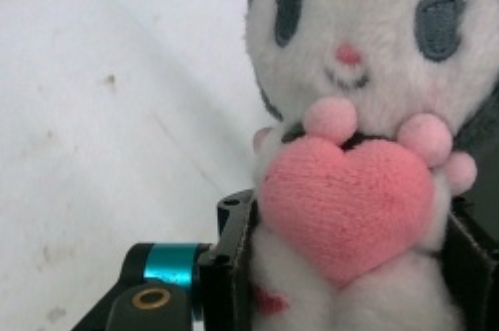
(1) Find the true width of the pink knitted heart.
a: 2.9 cm
b: 5.3 cm
c: 9.9 cm
d: 18.3 cm
Solution: a
(2) Estimate the camera's range to the plush toy.
a: 13.5 cm
b: 2.2 cm
c: 4.0 cm
d: 7.4 cm
Solution: d
(3) How much distance separates the camera from the pink knitted heart?
a: 4.5 cm
b: 7.4 cm
Solution: b
